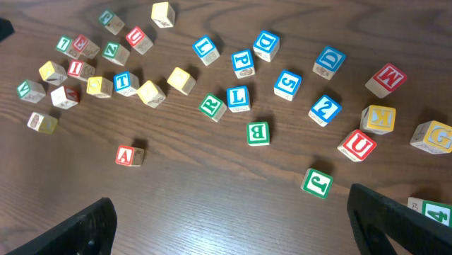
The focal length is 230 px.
### The cube at [357, 146] doesn't move. Which way, right or left, does the block at [432, 135] need to travel in the image to reach it?
left

### If the gripper moves 100 mm forward, will its fingertips undershoot the cube at [357, 146]? True or false?
True

